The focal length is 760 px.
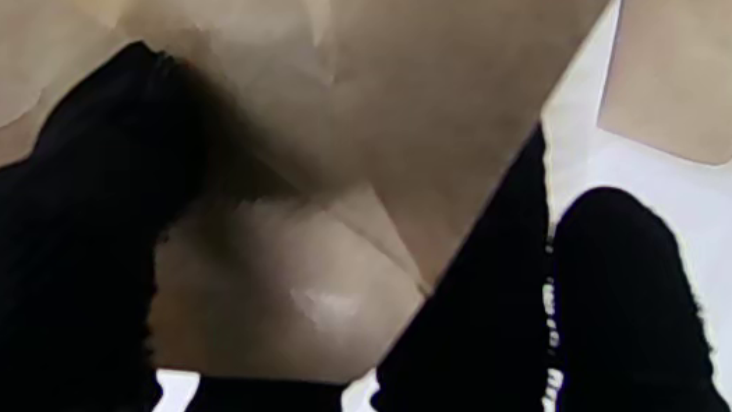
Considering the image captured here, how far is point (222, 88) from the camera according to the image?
10.9cm

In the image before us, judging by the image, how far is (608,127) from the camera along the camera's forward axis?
0.426m

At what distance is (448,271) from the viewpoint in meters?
0.106

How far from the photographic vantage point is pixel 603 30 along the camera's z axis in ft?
1.416

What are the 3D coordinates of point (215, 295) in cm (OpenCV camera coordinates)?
(-2.3, 1.3, 11.6)

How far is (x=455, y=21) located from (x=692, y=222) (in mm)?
339

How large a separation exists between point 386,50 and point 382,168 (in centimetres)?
1.6

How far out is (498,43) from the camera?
10.1 centimetres

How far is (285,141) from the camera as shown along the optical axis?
0.354 ft

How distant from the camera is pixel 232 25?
0.108 m

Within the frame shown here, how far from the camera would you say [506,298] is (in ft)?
0.352

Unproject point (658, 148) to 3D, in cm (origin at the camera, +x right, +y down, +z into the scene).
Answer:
(14.6, -3.1, 41.5)

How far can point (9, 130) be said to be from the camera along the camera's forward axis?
0.411 feet

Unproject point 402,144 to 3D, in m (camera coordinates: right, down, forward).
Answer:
(0.004, -0.008, 0.104)
